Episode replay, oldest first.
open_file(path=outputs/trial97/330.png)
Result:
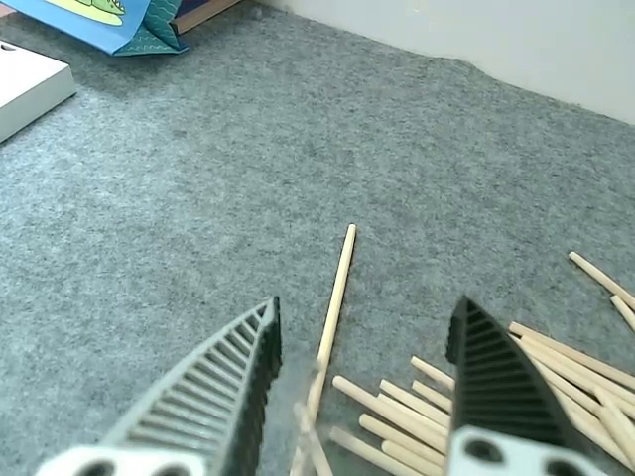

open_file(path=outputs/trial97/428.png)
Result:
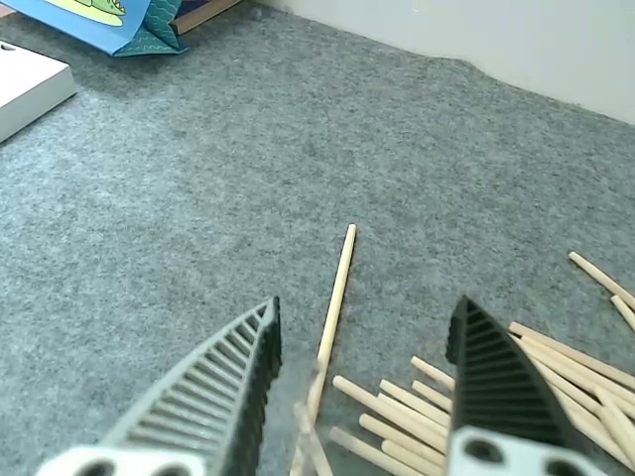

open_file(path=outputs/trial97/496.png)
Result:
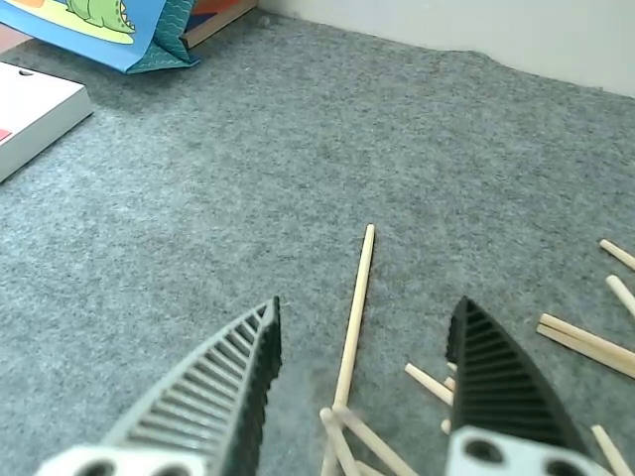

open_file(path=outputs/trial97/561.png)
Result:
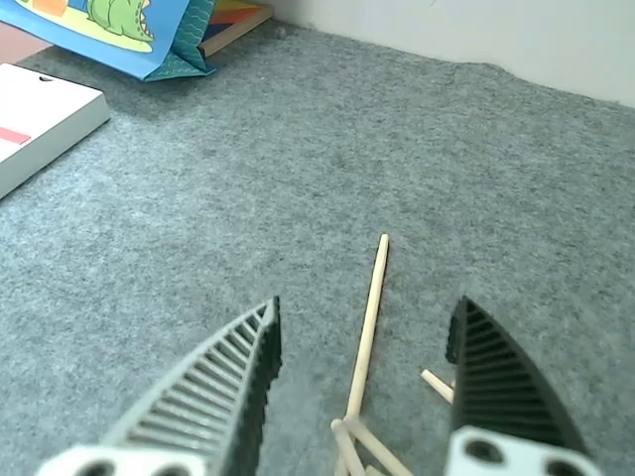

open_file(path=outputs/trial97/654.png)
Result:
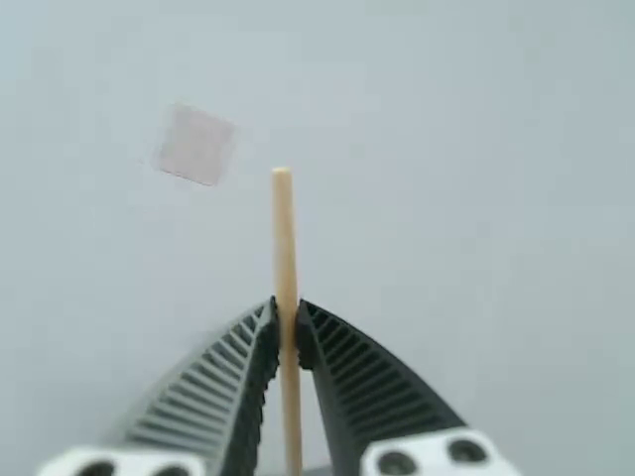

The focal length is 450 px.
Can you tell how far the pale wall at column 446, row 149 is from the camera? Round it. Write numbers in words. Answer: fifty-one centimetres
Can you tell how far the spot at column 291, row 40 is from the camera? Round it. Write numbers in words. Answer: forty-one centimetres
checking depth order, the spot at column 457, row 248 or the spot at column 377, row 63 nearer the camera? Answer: the spot at column 377, row 63
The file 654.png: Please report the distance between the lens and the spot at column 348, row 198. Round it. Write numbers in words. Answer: forty-seven centimetres
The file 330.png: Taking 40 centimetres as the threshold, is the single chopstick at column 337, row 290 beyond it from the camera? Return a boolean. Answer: false
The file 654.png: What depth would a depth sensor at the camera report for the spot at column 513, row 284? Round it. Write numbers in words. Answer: fifty-nine centimetres
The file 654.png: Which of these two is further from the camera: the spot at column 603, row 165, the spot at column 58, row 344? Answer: the spot at column 603, row 165
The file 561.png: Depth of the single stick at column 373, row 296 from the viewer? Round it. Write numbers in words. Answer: twenty-three centimetres
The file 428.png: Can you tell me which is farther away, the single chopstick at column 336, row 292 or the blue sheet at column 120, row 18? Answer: the blue sheet
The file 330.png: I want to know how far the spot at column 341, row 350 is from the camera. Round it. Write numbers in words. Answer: twenty-two centimetres
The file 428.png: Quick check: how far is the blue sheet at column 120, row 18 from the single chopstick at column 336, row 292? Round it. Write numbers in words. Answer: twenty-six centimetres
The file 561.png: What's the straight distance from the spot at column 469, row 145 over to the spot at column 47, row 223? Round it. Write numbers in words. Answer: twenty-nine centimetres
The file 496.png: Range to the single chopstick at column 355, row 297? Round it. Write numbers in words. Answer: twenty-three centimetres
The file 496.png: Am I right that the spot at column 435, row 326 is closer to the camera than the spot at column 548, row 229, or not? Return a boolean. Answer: true
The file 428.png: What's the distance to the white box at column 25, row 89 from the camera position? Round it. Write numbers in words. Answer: twenty-nine centimetres
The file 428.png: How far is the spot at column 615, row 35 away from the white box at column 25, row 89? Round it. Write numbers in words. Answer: forty-three centimetres
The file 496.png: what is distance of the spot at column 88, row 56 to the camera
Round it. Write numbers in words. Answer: thirty-four centimetres
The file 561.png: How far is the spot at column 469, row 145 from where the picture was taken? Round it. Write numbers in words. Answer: thirty-three centimetres
